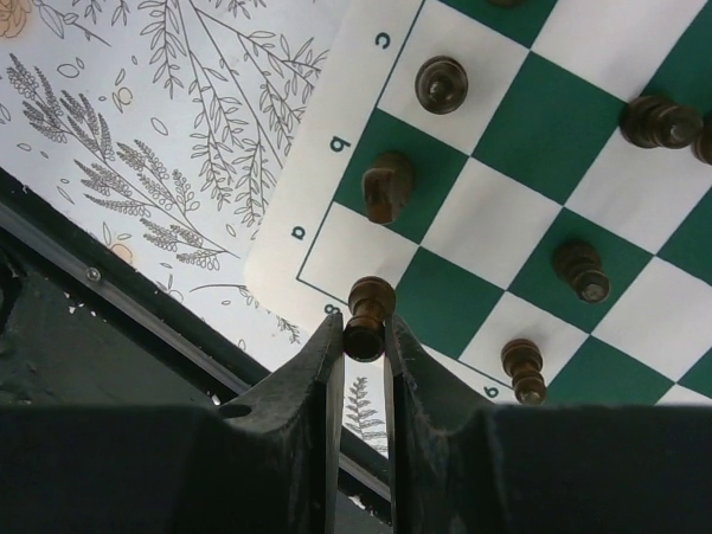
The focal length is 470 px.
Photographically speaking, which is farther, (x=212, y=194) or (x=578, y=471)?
(x=212, y=194)

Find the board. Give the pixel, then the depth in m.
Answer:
[523, 133], 0.153 m

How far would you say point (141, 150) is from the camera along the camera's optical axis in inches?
7.22

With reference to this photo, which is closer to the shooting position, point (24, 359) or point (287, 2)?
point (287, 2)

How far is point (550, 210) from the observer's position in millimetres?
160

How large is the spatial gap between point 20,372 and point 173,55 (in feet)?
0.60

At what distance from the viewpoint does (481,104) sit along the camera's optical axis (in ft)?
0.50

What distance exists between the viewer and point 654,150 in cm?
14.7

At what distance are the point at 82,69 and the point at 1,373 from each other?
0.548 feet

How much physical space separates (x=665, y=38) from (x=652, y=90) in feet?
0.05

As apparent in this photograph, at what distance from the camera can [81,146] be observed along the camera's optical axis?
0.19m

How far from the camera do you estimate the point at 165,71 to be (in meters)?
0.17

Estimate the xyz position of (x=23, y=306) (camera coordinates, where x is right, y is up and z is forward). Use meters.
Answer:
(-0.160, -0.019, 0.224)

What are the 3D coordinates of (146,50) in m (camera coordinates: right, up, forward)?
(-0.076, 0.078, 0.168)

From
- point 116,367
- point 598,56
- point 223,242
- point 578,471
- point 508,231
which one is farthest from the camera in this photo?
point 116,367

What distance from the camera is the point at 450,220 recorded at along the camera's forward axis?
6.64 inches

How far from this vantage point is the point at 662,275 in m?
0.16

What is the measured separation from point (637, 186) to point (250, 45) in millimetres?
140
